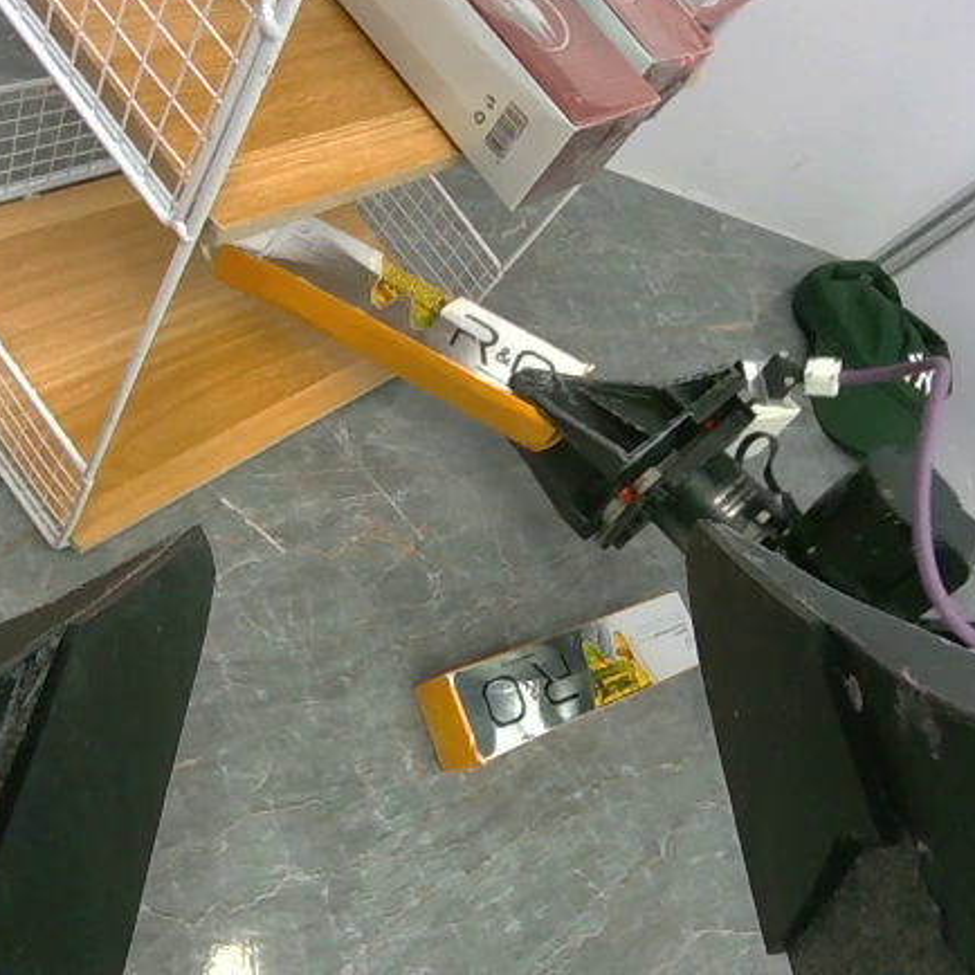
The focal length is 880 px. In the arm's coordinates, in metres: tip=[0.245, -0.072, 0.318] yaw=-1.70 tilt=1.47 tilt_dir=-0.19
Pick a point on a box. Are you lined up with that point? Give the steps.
Box: pixel (517, 75)
Going straight down, the gripper lands at: (99, 824)
Gap right in the picture: about 0.034 m
Gap up in the picture: about 0.179 m
Picture right, in the arm's axes = (cos(yaw), sin(yaw)) = (cos(-1.70), sin(-1.70)) = (-0.129, -0.992)
Picture up, in the arm's axes = (-sin(yaw), cos(yaw)) = (0.992, -0.129)
Move = gap right * picture right + gap up * picture up = 0.034 * (-0.129, -0.992) + 0.179 * (0.992, -0.129) = (0.173, -0.057) m
Goal = tip + move = (0.245, -0.072) + (0.173, -0.057) = (0.418, -0.129) m
Length of the move = sqrt(0.173^2 + (-0.057)^2) = 0.182 m
Lined up (within 0.02 m)? 0.182 >= 0.02, so no
